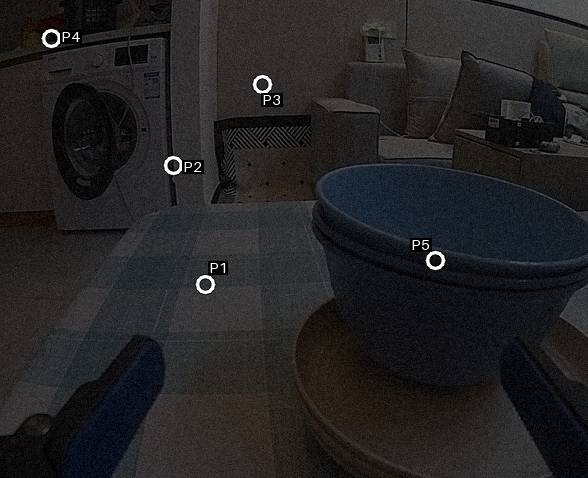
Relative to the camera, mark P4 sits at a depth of 160 cm.
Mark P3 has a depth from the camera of 206 cm.
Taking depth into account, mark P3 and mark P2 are 73 cm apart.
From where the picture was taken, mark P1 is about 38 cm away.
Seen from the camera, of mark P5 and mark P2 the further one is mark P2.
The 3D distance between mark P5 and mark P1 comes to 28 cm.
